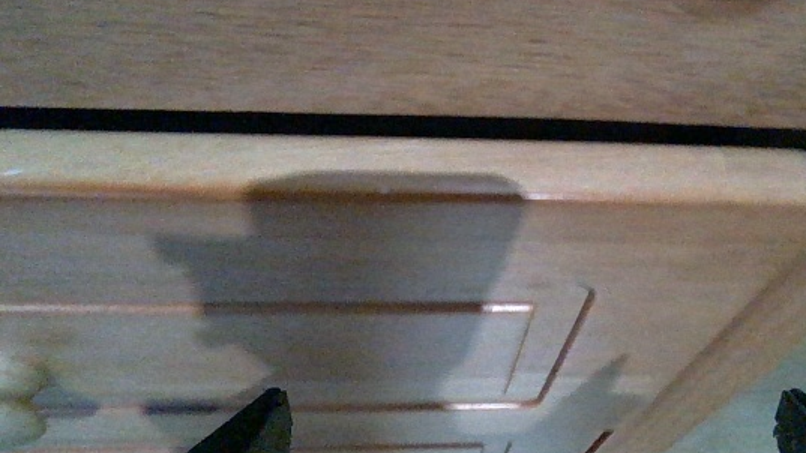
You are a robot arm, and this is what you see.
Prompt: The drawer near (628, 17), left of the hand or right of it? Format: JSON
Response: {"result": "right"}

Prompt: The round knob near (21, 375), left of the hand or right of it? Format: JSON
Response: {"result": "left"}

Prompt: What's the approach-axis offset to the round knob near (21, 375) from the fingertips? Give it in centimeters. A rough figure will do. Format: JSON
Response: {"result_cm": 4}

